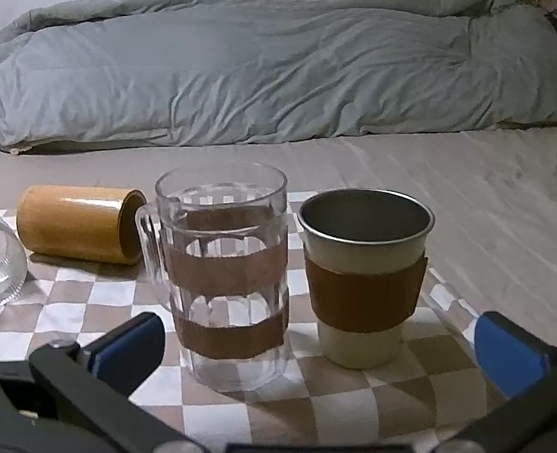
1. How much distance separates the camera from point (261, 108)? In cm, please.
about 113.0 centimetres
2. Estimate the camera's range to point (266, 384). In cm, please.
about 30.4 centimetres
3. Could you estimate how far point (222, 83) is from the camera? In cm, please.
about 112.0 centimetres
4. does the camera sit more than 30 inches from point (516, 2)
yes
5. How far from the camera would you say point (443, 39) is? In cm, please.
about 131.3 centimetres
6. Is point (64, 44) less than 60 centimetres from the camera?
no
